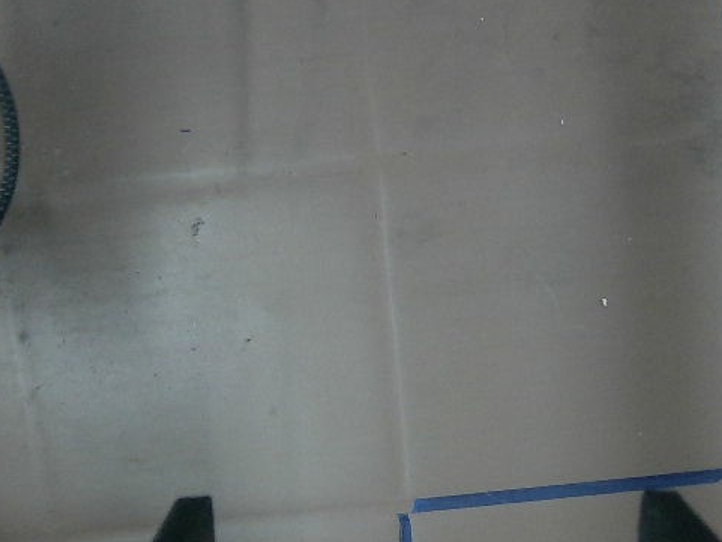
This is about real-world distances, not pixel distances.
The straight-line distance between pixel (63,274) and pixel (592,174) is 0.352 metres.
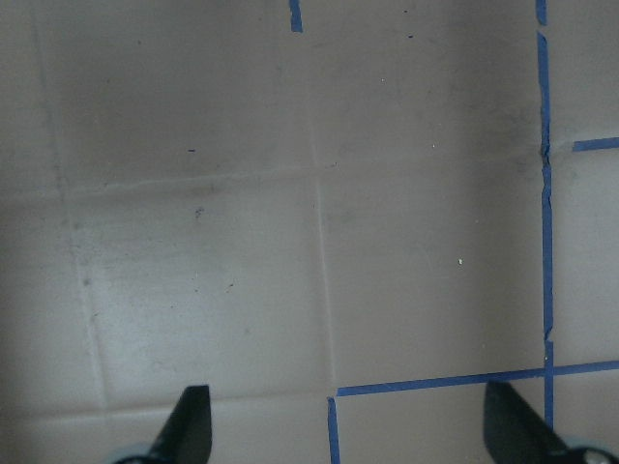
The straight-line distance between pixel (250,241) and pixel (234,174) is 0.070 metres.
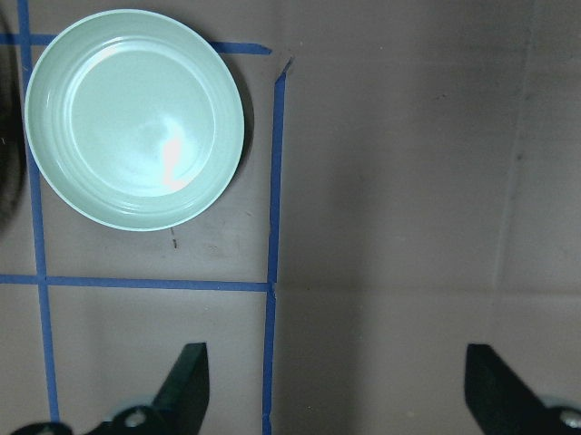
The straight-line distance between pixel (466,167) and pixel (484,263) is 0.106 metres.
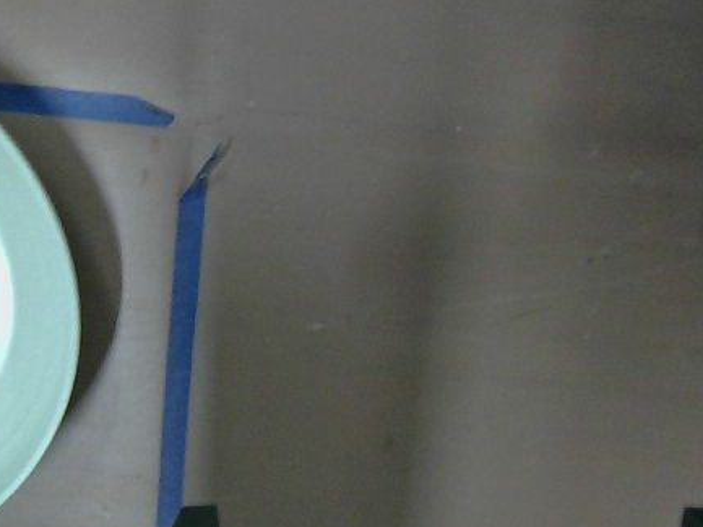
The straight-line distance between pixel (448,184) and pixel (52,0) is 0.151 metres.
